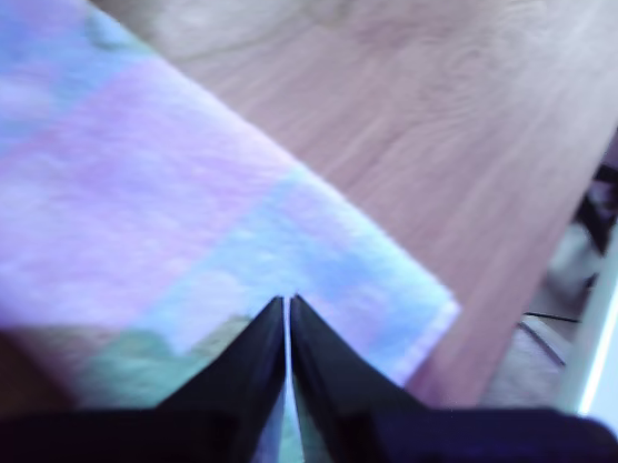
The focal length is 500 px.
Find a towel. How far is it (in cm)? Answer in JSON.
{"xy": [115, 221], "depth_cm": 18.0}
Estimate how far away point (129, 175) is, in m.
0.192
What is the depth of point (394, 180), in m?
0.243
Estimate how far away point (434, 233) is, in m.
0.232
